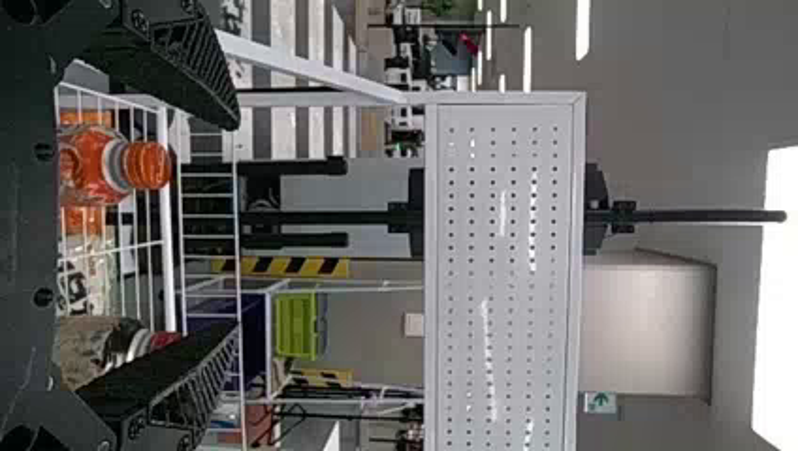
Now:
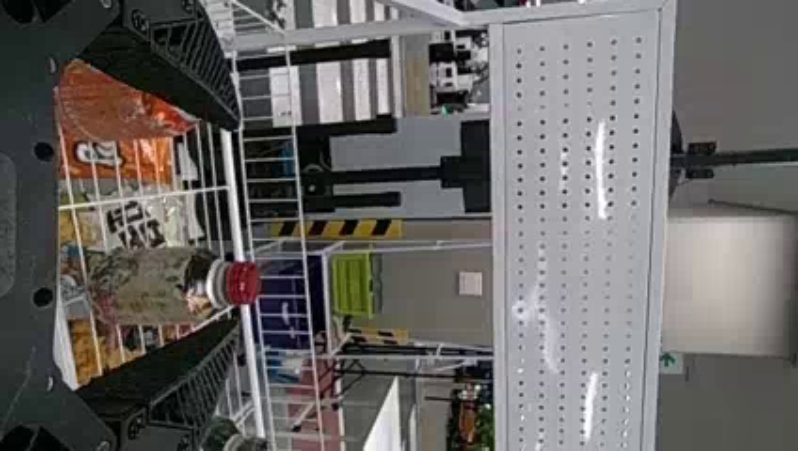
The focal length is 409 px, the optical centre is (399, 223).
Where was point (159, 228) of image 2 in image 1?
[83, 281]
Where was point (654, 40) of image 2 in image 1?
[568, 130]
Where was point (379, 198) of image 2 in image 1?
[326, 238]
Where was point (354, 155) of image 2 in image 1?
[304, 193]
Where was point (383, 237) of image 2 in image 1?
[329, 276]
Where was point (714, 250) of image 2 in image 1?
[639, 297]
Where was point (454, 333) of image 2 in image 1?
[399, 375]
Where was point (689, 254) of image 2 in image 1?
[618, 300]
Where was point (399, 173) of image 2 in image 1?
[347, 216]
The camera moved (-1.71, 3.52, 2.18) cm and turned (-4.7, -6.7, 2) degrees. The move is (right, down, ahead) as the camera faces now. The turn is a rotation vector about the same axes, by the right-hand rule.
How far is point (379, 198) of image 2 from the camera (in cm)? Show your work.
In image 1: (326, 238)
Lens distortion: small
Corrected for the turn = (326, 238) rotated by (4.7, 6.7, -2) degrees = (375, 206)
Shift in y = 206 − 198 = 8 px, too small to triangulate
Depth by eye ≈ 174.1 cm
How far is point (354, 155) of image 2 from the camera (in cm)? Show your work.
In image 1: (304, 193)
Lens distortion: small
Corrected for the turn = (304, 193) rotated by (4.7, 6.7, -2) degrees = (351, 162)
Shift in y = 162 − 155 = 7 px, too small to triangulate
Depth by eye ≈ 234.3 cm
